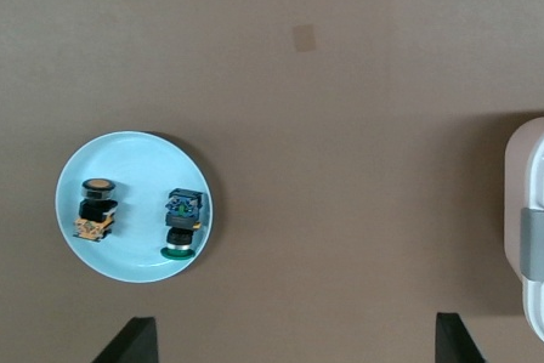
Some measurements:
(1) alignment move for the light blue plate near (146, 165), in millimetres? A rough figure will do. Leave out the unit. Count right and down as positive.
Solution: (-208, -4)
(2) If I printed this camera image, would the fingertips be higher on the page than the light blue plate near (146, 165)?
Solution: no
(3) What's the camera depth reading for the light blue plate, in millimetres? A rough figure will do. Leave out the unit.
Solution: 557
